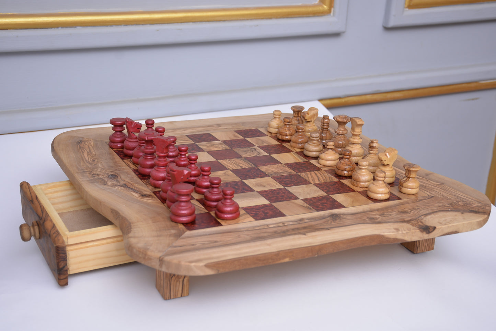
[request] The natural wood chess piece at (x=355, y=140) — depth?
Options: 1.002 m | 0.457 m
[reply] 1.002 m
[request] Length of the red chess piece at (x=160, y=161)?
Options: 0.034 m | 0.107 m | 0.190 m | 0.060 m
[reply] 0.060 m
[request] Figure out the length of the natural wood chess piece at (x=355, y=140).
Options: 0.209 m | 0.113 m | 0.061 m
[reply] 0.061 m
